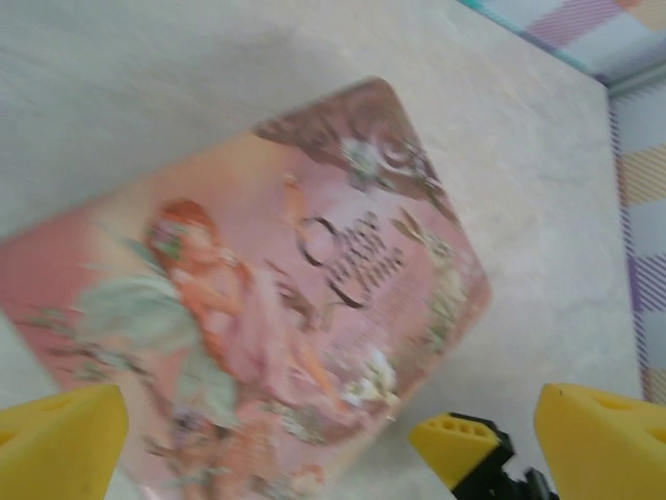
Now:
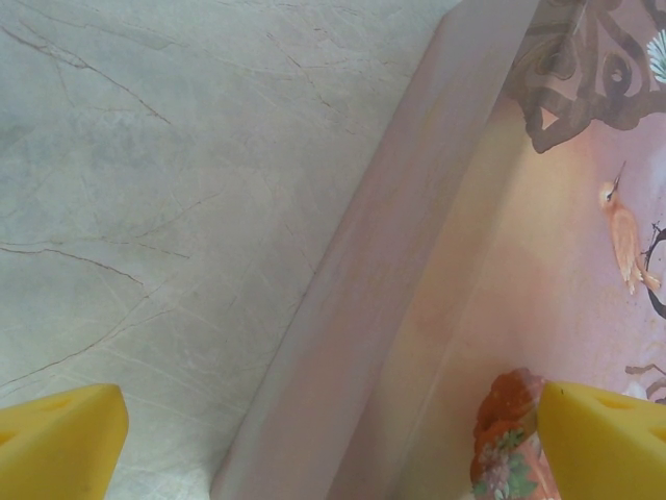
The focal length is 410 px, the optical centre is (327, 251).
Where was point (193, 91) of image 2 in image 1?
[54, 91]
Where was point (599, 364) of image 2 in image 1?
[229, 226]
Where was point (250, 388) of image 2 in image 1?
hidden
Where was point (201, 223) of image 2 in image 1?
[47, 166]
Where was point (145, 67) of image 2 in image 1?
[23, 73]
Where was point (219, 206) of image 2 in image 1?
[61, 158]
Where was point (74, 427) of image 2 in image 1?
on the gripper
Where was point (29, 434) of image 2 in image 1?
on the gripper
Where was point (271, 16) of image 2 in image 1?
[114, 58]
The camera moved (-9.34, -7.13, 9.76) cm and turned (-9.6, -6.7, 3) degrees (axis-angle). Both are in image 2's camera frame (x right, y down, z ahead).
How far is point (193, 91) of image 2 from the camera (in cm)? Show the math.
In image 1: (54, 91)
Lens distortion: small
Without the rotation = (54, 91) rotated by (9.6, 6.7, -3) degrees = (91, 35)
Shift in x = 91 - 193 = -102 px
Pixels from centre = 91 - 327 = -236 px
Depth = (focal length × move right - pixels from centre × move ahead) / shift = (410 × (-9.34) - (-236) × 9.76) / (-102) = (-3829.4 - (-2303.36)) / (-102) = -1526.04 / (-102) = 15.0 cm
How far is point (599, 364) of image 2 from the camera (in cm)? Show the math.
In image 1: (229, 226)
Lens distortion: small
Without the rotation = (229, 226) rotated by (9.6, 6.7, -3) degrees = (274, 161)
Shift in x = 274 - 599 = -325 px
Pixels from centre = 274 - 327 = -53 px
Depth = (focal length × move right - pixels from centre × move ahead) / shift = (410 × (-9.34) - (-53) × 9.76) / (-325) = (-3829.4 - (-517.28)) / (-325) = -3312.12 / (-325) = 10.2 cm
